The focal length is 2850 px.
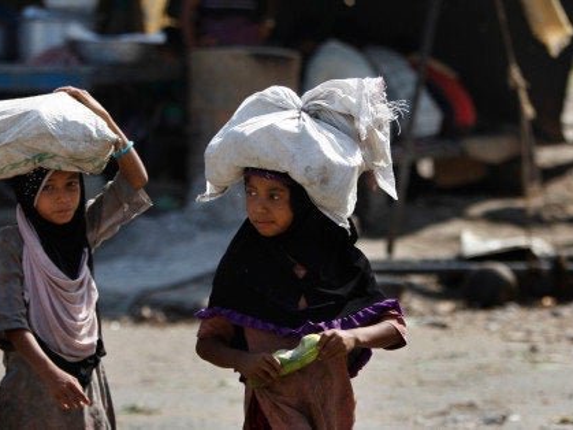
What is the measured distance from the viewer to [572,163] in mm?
26181

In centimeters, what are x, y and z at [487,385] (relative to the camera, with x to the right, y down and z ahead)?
(94, 80, 1330)

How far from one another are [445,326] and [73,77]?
362 centimetres

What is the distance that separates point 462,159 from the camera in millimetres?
24668

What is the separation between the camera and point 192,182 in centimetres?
1995

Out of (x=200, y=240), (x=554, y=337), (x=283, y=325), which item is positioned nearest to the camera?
(x=283, y=325)

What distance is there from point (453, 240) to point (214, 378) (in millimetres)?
7178

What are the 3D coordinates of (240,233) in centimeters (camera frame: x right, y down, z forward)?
(-12, 5, 761)

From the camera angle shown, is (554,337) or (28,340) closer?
(28,340)

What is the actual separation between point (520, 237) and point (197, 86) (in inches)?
115

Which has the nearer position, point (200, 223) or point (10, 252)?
point (10, 252)

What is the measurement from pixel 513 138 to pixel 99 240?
16.3 meters

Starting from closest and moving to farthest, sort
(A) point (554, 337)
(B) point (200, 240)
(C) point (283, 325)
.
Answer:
(C) point (283, 325) < (A) point (554, 337) < (B) point (200, 240)

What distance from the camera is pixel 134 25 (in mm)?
21237

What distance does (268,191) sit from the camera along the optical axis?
736 centimetres

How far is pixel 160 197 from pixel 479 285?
3858mm

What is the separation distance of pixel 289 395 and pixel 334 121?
2.41 ft

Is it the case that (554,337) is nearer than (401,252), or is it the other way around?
(554,337)

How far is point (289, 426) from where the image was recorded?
745 cm

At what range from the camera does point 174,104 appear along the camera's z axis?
71.0ft

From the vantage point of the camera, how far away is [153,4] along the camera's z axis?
20.5m

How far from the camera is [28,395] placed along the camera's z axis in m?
8.12

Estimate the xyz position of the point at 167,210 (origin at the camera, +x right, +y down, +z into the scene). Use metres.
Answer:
(-0.84, -0.03, 20.10)
